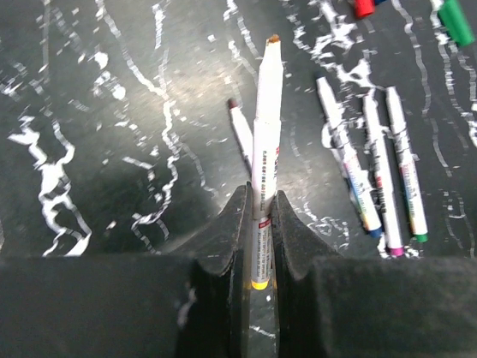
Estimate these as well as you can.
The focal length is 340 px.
Query: From the camera's view, does putting your hand on the left side of the green cap @ (456, 21) and pushing move the green cap @ (456, 21) toward the dark red nib?
(A) no
(B) yes
Result: A
Query: From the viewpoint of someone standing in front of the camera but facing away from the lens, on which side, right or left, does the dark red nib sit relative to the green cap @ (456, 21)?
(A) right
(B) left
Result: B
Query: In pixel coordinates with the origin at the top-left and y increasing downward, which has the larger y value: the dark red nib or the green cap @ (456, 21)?
(A) the green cap
(B) the dark red nib
Result: B
